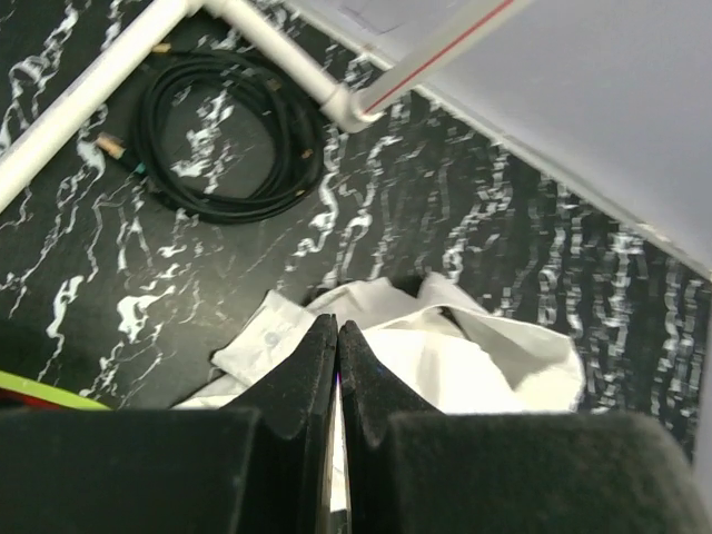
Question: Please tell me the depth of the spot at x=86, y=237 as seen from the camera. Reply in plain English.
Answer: Looking through the camera, the spot at x=86, y=237 is about 39.4 cm away.

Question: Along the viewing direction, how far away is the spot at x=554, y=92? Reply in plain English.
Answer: From the viewpoint of this photo, the spot at x=554, y=92 is 55.8 cm away.

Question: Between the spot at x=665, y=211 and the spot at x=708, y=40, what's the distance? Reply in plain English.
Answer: Going straight from the spot at x=665, y=211 to the spot at x=708, y=40 covers 33.1 cm.

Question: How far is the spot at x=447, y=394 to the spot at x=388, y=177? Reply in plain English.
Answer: Taking depth into account, the spot at x=447, y=394 and the spot at x=388, y=177 are 24.7 cm apart.

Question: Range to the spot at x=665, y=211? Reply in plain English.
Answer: From the viewpoint of this photo, the spot at x=665, y=211 is 71.8 cm away.

